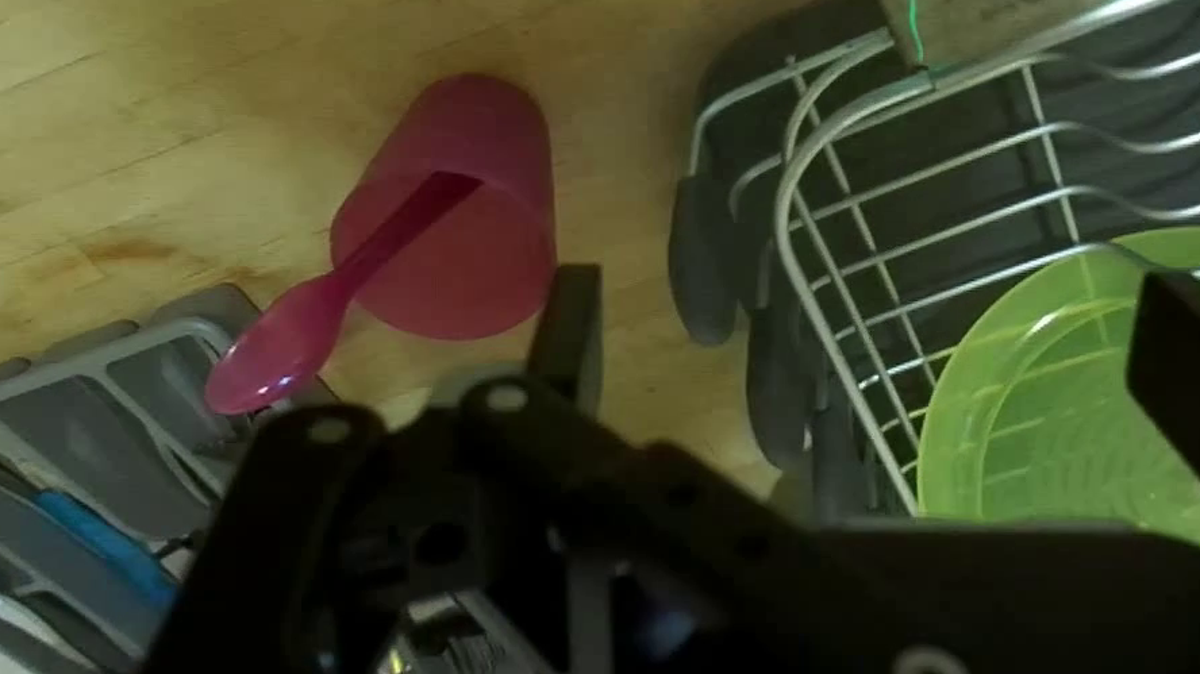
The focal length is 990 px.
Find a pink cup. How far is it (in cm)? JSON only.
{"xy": [461, 287], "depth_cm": 36.1}
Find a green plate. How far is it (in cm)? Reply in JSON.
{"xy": [1043, 449], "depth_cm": 37.9}
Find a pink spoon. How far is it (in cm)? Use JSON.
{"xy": [281, 350], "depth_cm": 31.7}
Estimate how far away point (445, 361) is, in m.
0.484
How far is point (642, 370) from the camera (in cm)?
49.2
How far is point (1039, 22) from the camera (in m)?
0.260
